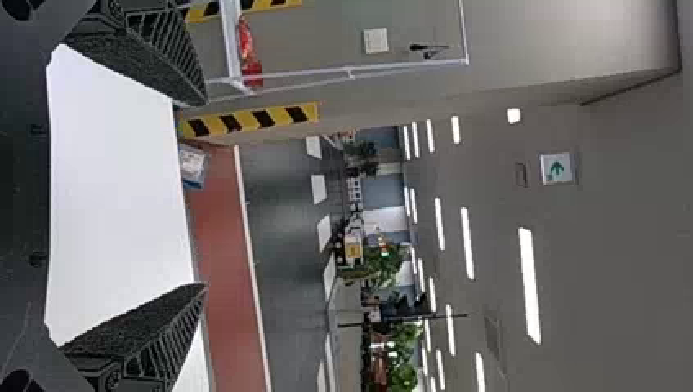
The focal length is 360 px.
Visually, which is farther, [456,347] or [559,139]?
[456,347]

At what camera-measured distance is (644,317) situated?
2261 millimetres

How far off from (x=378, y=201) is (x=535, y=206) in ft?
28.518

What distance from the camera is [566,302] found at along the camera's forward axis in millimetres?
3203

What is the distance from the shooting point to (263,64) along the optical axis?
1.933m

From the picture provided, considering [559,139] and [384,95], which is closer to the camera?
[384,95]

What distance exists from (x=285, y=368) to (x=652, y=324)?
3067 mm

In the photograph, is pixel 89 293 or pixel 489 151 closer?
pixel 89 293

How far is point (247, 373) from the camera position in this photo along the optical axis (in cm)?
264.9

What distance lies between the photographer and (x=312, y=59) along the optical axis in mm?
1920

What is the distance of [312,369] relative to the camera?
4.775 m

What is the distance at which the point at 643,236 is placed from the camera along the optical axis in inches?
86.20

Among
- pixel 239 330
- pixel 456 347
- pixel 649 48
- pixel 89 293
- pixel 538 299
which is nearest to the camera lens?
pixel 89 293

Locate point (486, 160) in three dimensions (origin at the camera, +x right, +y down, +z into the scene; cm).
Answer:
(192.9, -46.5, 488.6)

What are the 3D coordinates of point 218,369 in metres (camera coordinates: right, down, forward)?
(-0.809, 1.107, 2.214)

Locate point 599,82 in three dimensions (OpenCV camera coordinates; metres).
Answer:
(1.404, -0.625, 1.951)

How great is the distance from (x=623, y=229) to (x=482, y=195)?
287.8 cm

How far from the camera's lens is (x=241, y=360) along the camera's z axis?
2570 mm

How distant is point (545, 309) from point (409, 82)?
9.933 ft

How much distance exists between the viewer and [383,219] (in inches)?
479.79

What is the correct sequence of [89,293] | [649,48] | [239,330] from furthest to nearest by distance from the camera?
[239,330]
[649,48]
[89,293]

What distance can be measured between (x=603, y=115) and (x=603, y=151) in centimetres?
24.8

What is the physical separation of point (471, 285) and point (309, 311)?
307.8 cm
